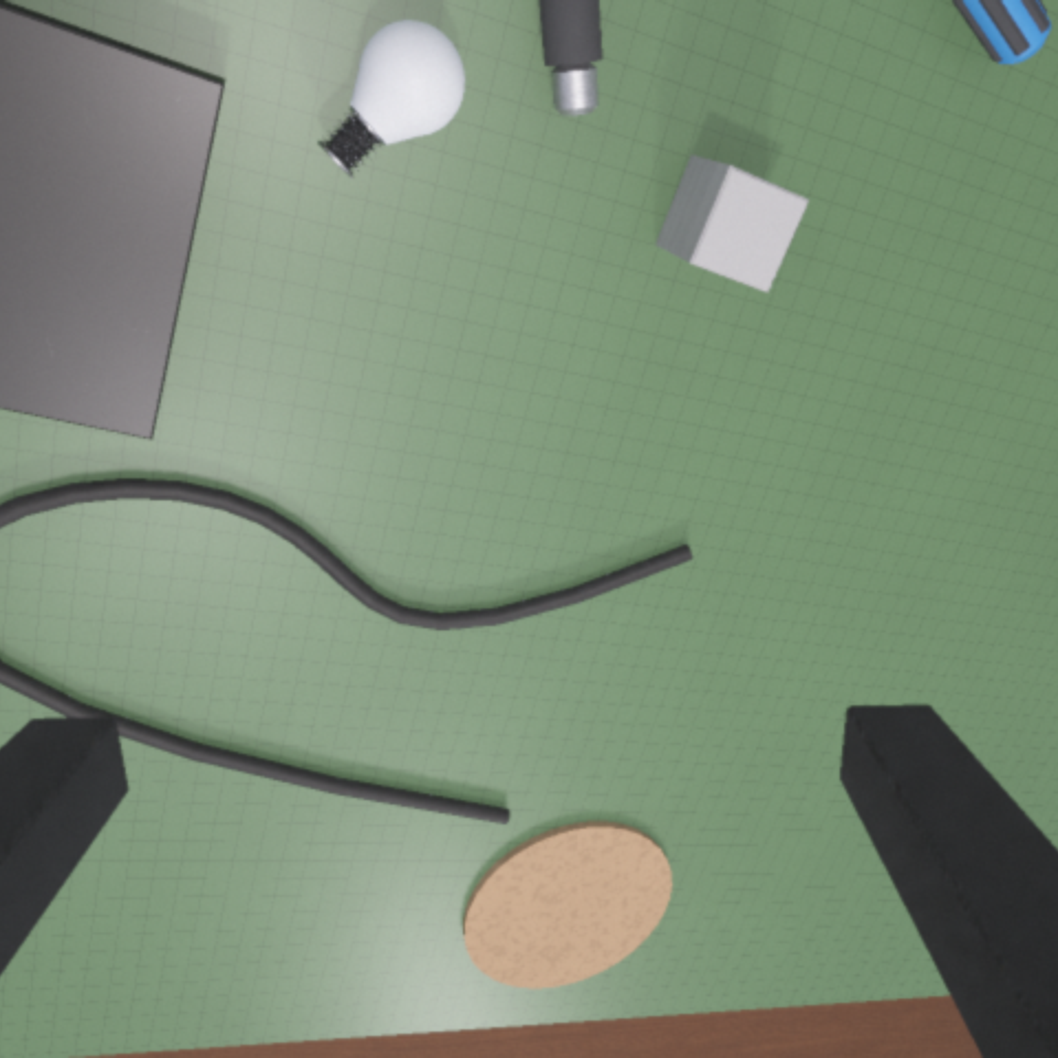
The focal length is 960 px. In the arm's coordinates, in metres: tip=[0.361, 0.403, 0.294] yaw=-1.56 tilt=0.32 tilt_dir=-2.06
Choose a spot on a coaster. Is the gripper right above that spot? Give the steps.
Coaster: at (567, 904)
Going straight down, the gripper lands at: (314, 271)
Offset right in the picture ≈ 0.081 m
Offset up in the picture ≈ -0.303 m
Picture right, in the arm's axes = (cos(yaw), sin(yaw)) = (cos(-1.56), sin(-1.56)) = (0.011, -1.000)
Picture up, in the arm's axes = (-sin(yaw), cos(yaw)) = (1.000, 0.011)
Move = offset right * picture right + offset up * picture up = 0.081 * (0.011, -1.000) + (-0.303) * (1.000, 0.011) = (-0.302, -0.084) m
Goal = tip + move = (0.361, 0.403) + (-0.302, -0.084) = (0.059, 0.319) m
Distance to move = sqrt((-0.302)^2 + (-0.084)^2) = 0.313 m
Lined up (within 0.02 m)? 0.313 >= 0.02, so no
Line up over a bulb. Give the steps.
Bulb: at (397, 91)
Going straight down, the gripper lands at: (314, 271)
Offset right in the picture ≈ 0.027 m
Offset up in the picture ≈ 0.052 m
Picture right, in the arm's axes = (cos(yaw), sin(yaw)) = (cos(-1.56), sin(-1.56)) = (0.011, -1.000)
Picture up, in the arm's axes = (-sin(yaw), cos(yaw)) = (1.000, 0.011)
Move = offset right * picture right + offset up * picture up = 0.027 * (0.011, -1.000) + 0.052 * (1.000, 0.011) = (0.052, -0.026) m
Goal = tip + move = (0.361, 0.403) + (0.052, -0.026) = (0.413, 0.377) m
Distance to move = sqrt(0.052^2 + (-0.026)^2) = 0.058 m
Lined up before the move (within 0.02 m)? 0.058 >= 0.02, so no
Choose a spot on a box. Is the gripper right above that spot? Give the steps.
Box: at (36, 214)
Going straight down, the gripper lands at: (314, 271)
Offset right in the picture ≈ -0.069 m
Offset up in the picture ≈ 0.026 m
Picture right, in the arm's axes = (cos(yaw), sin(yaw)) = (cos(-1.56), sin(-1.56)) = (0.011, -1.000)
Picture up, in the arm's axes = (-sin(yaw), cos(yaw)) = (1.000, 0.011)
Move = offset right * picture right + offset up * picture up = -0.069 * (0.011, -1.000) + 0.026 * (1.000, 0.011) = (0.025, 0.069) m
Goal = tip + move = (0.361, 0.403) + (0.025, 0.069) = (0.386, 0.472) m
Distance to move = sqrt(0.025^2 + 0.069^2) = 0.073 m
Lined up (within 0.02 m)? 0.073 >= 0.02, so no
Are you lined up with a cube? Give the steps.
Cube: at (730, 221)
Going straight down, the gripper lands at: (314, 271)
Offset right in the picture ≈ 0.126 m
Offset up in the picture ≈ 0.013 m
Picture right, in the arm's axes = (cos(yaw), sin(yaw)) = (cos(-1.56), sin(-1.56)) = (0.011, -1.000)
Picture up, in the arm's axes = (-sin(yaw), cos(yaw)) = (1.000, 0.011)
Move = offset right * picture right + offset up * picture up = 0.126 * (0.011, -1.000) + 0.013 * (1.000, 0.011) = (0.014, -0.126) m
Goal = tip + move = (0.361, 0.403) + (0.014, -0.126) = (0.375, 0.277) m
Distance to move = sqrt(0.014^2 + (-0.126)^2) = 0.127 m
Lined up (within 0.02 m)? 0.127 >= 0.02, so no
